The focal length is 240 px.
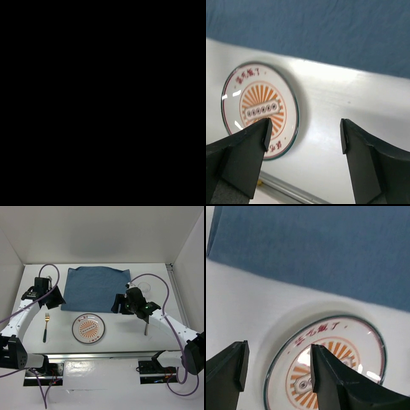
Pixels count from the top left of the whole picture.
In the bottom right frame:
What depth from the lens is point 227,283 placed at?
0.266 meters

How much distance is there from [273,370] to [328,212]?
0.685 feet

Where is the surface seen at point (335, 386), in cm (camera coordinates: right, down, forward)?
(0.9, 2.7, 8.2)

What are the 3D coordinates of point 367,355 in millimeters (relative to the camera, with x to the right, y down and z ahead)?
(93, 75, 387)

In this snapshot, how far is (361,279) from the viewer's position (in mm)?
336

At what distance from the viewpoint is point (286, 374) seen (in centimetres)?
33.0

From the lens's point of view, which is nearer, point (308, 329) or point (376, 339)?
point (308, 329)

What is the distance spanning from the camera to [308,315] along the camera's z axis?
0.322 metres

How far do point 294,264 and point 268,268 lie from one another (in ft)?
0.104

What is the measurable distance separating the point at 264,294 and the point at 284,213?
0.093 metres

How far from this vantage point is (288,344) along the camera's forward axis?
0.991ft

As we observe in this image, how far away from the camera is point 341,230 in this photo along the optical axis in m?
0.304

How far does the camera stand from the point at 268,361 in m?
0.313

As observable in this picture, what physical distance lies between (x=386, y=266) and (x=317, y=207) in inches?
5.24

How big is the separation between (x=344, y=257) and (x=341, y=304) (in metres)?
0.065

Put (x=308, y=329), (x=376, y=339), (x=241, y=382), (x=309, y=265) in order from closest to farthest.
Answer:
(x=241, y=382) → (x=309, y=265) → (x=308, y=329) → (x=376, y=339)

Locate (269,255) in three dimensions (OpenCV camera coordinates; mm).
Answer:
(-43, -58, 271)

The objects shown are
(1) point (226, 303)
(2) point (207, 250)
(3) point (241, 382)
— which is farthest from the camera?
(1) point (226, 303)

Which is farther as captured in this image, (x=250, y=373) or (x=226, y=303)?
(x=250, y=373)

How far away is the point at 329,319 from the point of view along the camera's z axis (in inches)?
12.94

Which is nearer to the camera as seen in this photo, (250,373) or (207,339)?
(207,339)

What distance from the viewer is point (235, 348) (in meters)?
0.130

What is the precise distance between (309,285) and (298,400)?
171 mm
